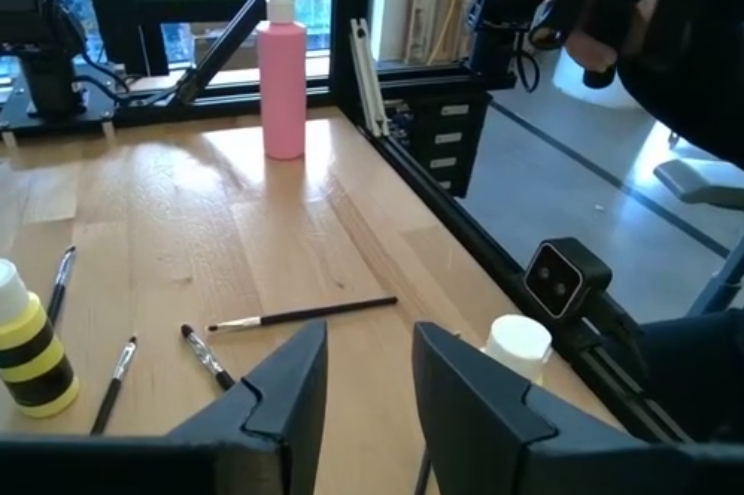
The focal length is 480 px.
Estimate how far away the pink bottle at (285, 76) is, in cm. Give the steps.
Physical span ≈ 4.6 cm
Edges: (260, 76), (304, 76)
Span in pixels = 304 - 260 = 44 px
Distance from the camera = focal length * physical span / span in pixels = 480 * 4.6 / 44 = 50.2 cm
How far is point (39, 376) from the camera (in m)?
0.266
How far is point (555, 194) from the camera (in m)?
2.165
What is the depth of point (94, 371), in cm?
31.3
